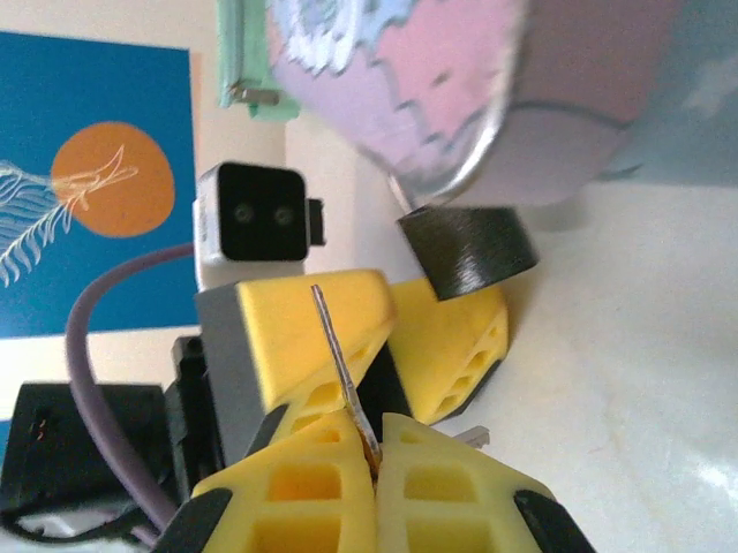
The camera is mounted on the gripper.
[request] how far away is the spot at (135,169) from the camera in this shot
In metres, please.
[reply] 0.650 m
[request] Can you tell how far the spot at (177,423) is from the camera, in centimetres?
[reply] 15.2 cm
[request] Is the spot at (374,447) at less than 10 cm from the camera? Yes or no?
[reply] Yes
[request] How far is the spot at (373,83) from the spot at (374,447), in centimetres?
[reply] 5.7 cm
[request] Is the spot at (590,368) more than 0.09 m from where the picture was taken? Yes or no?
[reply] Yes
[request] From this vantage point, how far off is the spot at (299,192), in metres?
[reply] 0.202 m
